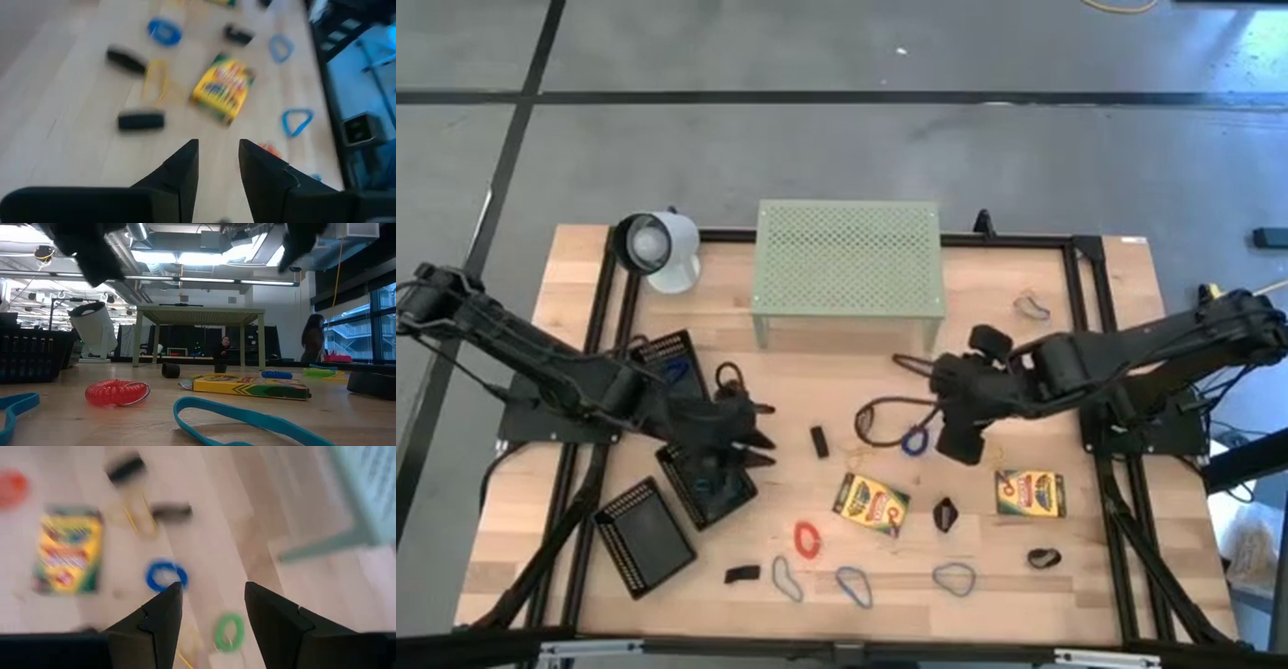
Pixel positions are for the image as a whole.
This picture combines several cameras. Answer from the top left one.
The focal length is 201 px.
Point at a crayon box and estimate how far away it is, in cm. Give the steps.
Pixel: (223, 88)
Edges: (204, 73), (244, 101)
Span in the image = sqrt((244 - 204)^2 + (101 - 73)^2) = 49 px
Physical span: about 7.4 cm
Depth = focal length * physical span / span in the image = 201 * 7.4 / 49 = 30.4 cm
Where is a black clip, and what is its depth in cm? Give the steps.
Pixel: (142, 120)
Edges: (117, 121), (163, 119)
Span in the image = sqrt((163 - 117)^2 + (121 - 119)^2) = 46 px
Physical span: about 5.3 cm
Depth = focal length * physical span / span in the image = 201 * 5.3 / 46 = 23.2 cm
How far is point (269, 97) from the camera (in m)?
0.333
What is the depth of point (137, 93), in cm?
26.9
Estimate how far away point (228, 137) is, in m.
0.276
